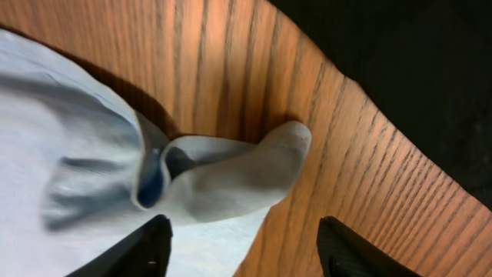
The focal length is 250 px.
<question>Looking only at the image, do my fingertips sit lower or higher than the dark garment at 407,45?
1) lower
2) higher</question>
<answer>1</answer>
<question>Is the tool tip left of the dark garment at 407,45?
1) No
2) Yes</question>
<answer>2</answer>
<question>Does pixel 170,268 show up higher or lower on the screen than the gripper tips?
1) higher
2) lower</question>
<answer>2</answer>
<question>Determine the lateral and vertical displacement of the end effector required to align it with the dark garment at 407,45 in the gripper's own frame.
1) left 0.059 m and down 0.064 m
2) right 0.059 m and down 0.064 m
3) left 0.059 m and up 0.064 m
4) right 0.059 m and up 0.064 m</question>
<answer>4</answer>
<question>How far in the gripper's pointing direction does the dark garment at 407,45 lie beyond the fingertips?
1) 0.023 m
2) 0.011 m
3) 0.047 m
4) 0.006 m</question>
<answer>1</answer>
